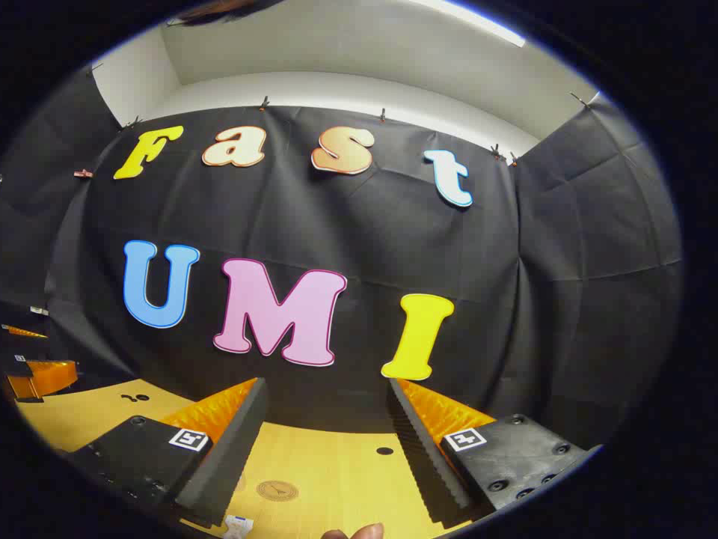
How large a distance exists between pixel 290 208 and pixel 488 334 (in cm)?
80.3

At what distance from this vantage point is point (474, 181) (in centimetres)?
79.0

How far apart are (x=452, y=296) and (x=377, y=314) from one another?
9.89 inches

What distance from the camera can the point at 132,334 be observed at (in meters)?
0.51

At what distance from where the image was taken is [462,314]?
0.72 meters

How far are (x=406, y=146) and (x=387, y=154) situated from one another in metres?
0.10

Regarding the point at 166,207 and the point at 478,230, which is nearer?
the point at 166,207

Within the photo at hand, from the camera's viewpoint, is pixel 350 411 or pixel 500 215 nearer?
pixel 350 411

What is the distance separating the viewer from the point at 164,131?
56.7 centimetres

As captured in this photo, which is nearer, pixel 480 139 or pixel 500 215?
pixel 500 215

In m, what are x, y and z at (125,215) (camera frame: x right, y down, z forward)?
(-0.814, -0.232, 0.523)

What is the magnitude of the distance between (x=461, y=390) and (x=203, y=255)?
1.00 m

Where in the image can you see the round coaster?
(277, 491)

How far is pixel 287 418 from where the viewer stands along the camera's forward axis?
0.62 m

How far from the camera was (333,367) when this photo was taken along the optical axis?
0.65 metres

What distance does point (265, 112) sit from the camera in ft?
2.19

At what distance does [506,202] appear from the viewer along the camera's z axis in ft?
2.66

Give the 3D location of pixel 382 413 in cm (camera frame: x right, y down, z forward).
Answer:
(9.7, 53.7, 66.3)
